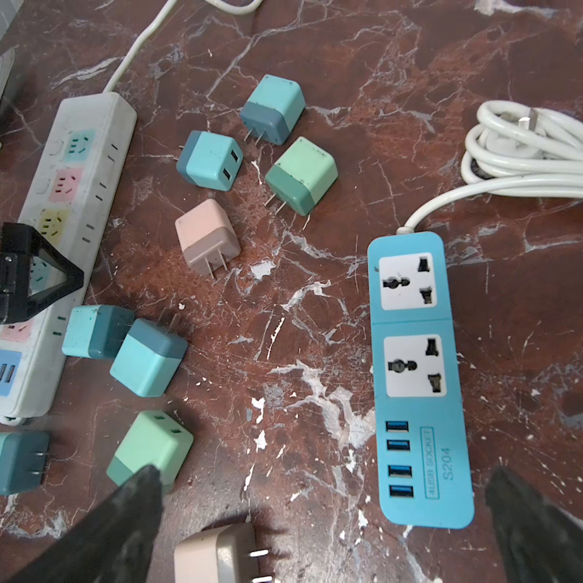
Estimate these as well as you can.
What lateral offset separates the blue power strip from the gripper's fingertips? Report lengths in mm. Just the number. Use signs: + is right.
56
would 50 millimetres of forward travel leave the gripper short of the blue power strip
True or false?
true
